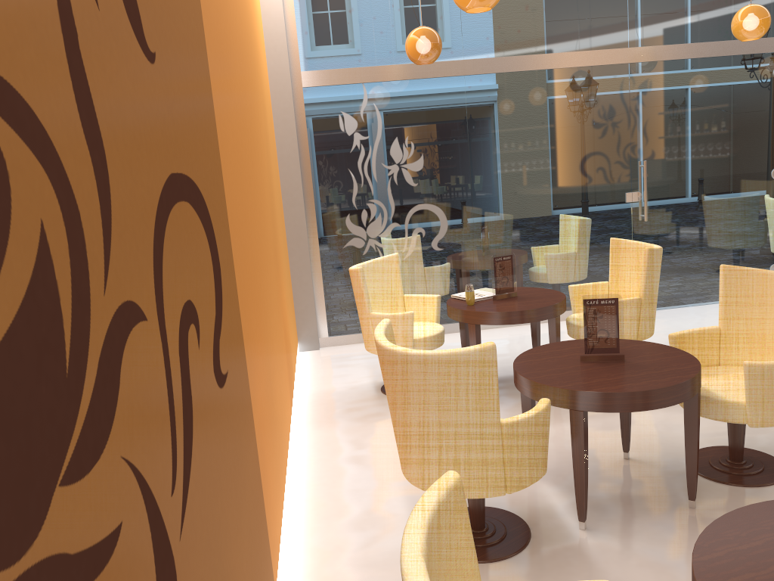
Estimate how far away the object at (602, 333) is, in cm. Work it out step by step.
Edges: (602, 298), (602, 361)
Actual size ≈ 30.9 cm
Apparent size = 361 − 298 = 63 px
Focal length ≈ 670 px
Distance from the camera = focal length × actual size ÷ apparent size = 670 × 30.9 ÷ 63 = 328.6 cm
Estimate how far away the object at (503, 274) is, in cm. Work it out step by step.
Edges: (503, 255), (504, 298)
Actual size ≈ 31.6 cm
Apparent size = √((504 − 503)² + (298 − 255)²) = 43 px
Distance from the camera = focal length × actual size ÷ apparent size = 670 × 31.6 ÷ 43 = 492.4 cm
